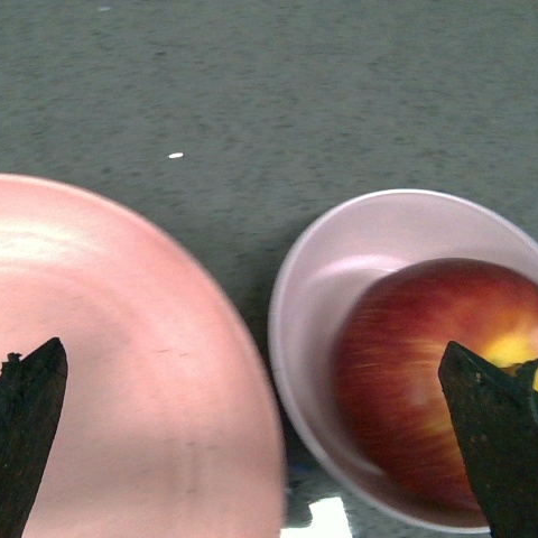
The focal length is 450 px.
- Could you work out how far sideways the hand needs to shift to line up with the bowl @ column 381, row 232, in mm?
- Something like 66mm right.
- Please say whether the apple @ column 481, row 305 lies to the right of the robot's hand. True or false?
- True.
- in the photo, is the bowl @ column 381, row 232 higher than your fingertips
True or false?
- True.
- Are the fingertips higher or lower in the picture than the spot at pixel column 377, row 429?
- The fingertips are higher in the picture.
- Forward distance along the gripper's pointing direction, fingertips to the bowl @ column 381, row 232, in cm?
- 9.9cm or so.
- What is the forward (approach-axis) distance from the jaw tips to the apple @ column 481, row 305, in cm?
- Approximately 3.2cm.
